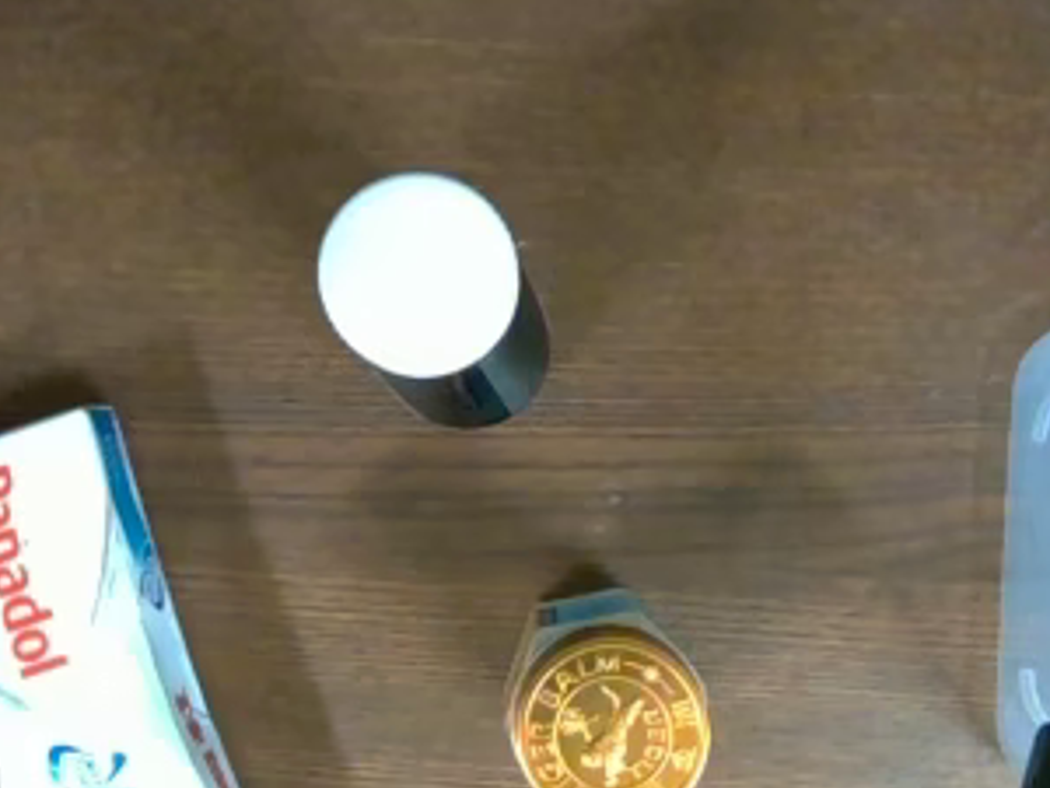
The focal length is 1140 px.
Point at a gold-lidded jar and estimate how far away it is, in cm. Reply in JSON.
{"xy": [607, 719], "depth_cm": 22.5}
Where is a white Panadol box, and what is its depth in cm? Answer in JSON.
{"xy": [19, 513], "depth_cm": 25.2}
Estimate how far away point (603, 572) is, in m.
0.28
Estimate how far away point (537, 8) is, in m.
0.28
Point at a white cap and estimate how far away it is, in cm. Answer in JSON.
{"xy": [421, 253], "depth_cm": 16.9}
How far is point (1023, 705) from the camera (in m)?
0.27
